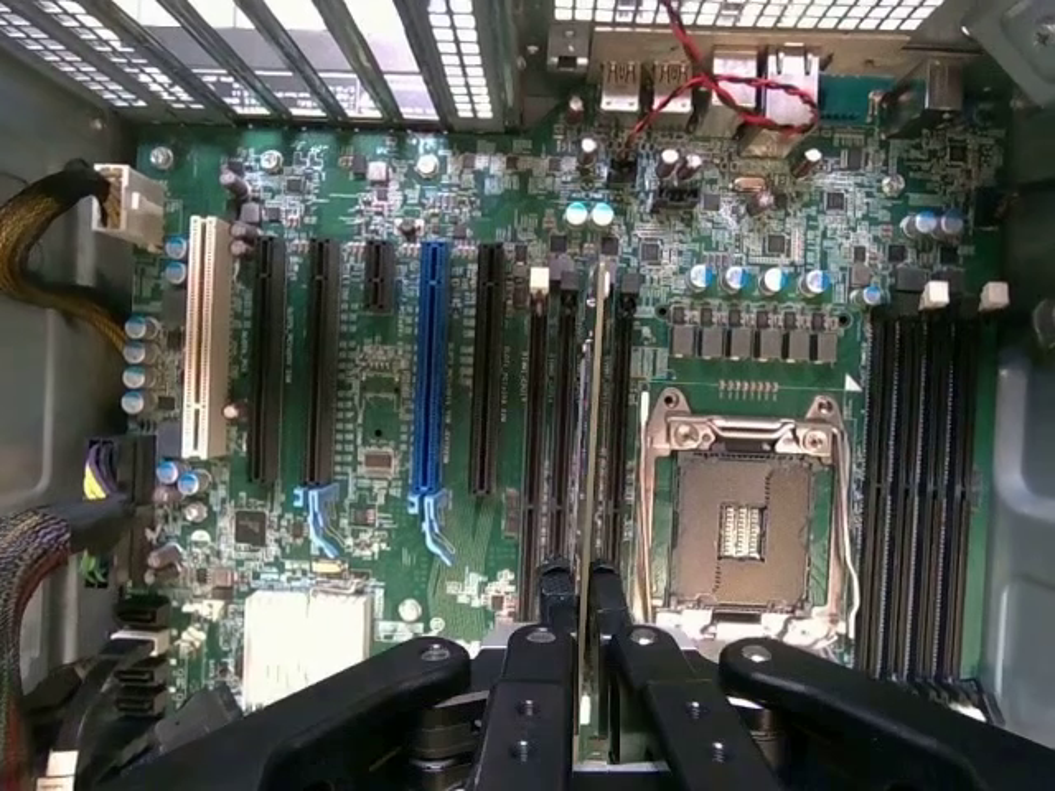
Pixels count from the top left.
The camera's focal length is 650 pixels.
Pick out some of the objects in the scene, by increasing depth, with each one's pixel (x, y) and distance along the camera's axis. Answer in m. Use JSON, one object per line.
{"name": "red wire", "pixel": [706, 79], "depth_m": 0.202}
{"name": "yellow black cable bundle", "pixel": [99, 482], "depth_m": 0.206}
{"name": "green motherboard", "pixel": [581, 295], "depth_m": 0.231}

